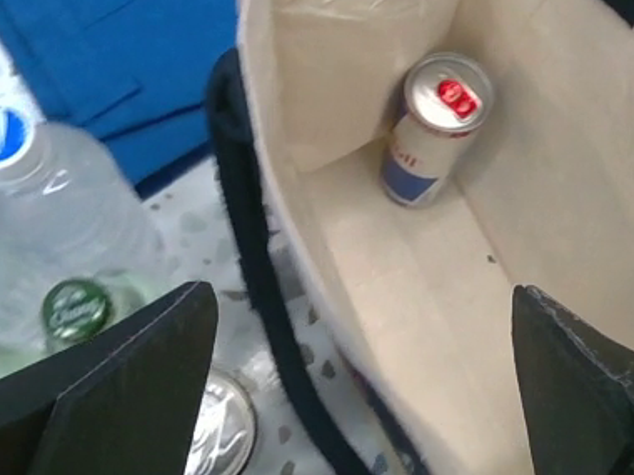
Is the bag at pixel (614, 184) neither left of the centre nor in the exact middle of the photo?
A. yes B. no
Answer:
A.
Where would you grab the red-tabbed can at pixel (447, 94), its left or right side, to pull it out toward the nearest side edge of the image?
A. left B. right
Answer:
B.
